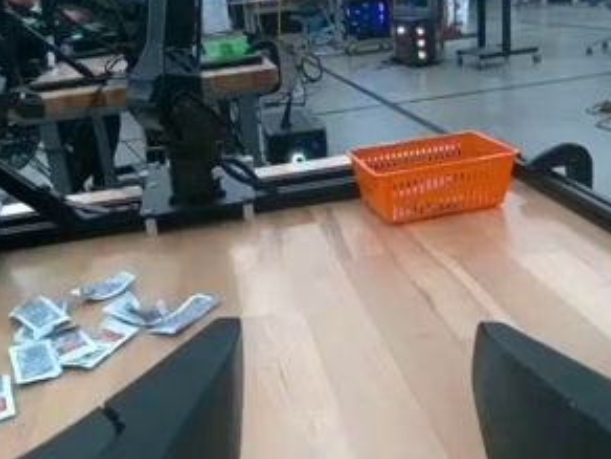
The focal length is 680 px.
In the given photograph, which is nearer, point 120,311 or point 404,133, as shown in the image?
point 120,311

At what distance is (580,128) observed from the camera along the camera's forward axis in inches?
113.26

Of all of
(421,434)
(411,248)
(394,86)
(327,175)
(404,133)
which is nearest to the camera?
(421,434)

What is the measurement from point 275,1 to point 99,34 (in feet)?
8.044

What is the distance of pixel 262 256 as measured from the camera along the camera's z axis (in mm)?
634

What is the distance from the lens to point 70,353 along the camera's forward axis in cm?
49.8

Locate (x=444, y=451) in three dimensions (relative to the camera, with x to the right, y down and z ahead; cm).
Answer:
(7.3, 11.6, 35.5)

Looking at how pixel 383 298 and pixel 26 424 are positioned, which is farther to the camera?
pixel 383 298

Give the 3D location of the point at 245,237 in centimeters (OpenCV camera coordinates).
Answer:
(-6.0, 0.9, 68.7)

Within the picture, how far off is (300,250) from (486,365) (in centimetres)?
54.4

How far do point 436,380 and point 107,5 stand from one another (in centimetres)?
201.9

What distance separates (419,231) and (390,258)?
0.222ft

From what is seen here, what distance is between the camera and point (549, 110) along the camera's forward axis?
3218 mm

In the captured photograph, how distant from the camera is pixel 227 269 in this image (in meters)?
0.616

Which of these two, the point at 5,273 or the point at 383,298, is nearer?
the point at 383,298

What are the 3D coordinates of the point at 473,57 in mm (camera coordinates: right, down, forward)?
(1119, -1139, 4591)

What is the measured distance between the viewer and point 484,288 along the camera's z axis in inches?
20.90

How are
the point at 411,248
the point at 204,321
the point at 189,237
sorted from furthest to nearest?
the point at 189,237
the point at 411,248
the point at 204,321

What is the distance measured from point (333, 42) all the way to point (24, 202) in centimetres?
407.8

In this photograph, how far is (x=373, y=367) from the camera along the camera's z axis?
17.29 inches

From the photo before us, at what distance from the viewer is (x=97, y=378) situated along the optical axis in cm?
45.9

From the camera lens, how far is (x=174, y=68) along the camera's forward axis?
27.29 inches

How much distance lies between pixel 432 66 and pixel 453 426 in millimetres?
4380
